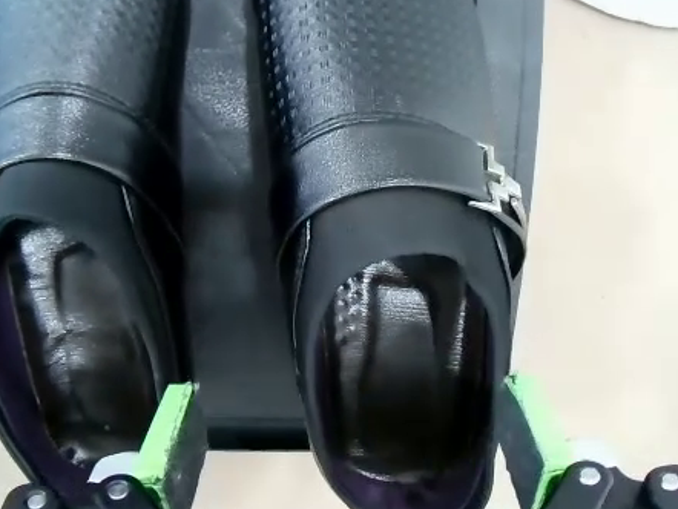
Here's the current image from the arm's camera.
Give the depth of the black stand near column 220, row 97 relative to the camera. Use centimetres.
Approximately 21.4 cm
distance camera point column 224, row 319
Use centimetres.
Approximately 23.6 cm
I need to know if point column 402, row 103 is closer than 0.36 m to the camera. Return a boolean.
True
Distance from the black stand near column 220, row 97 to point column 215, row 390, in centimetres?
Approximately 12.9 cm
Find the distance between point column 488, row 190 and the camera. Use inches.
Approximately 5.6 in
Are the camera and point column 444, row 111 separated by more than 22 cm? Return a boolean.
False
